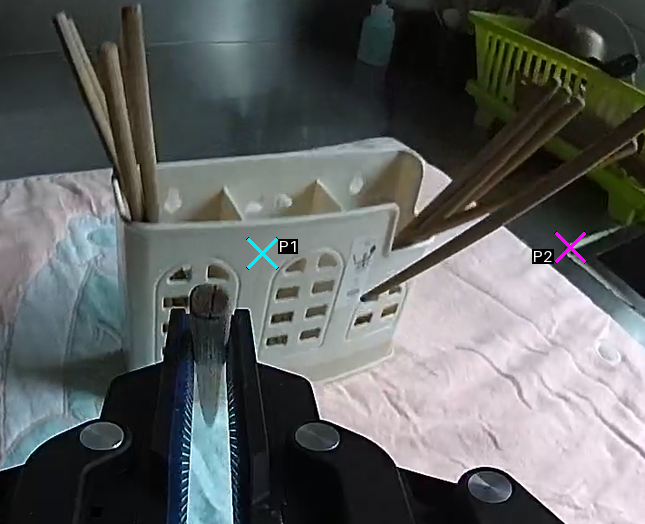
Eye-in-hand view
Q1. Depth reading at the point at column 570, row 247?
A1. 0.632 meters.

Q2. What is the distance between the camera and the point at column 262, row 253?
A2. 0.282 meters.

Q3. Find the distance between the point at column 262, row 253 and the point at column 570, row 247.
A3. 0.483 meters.

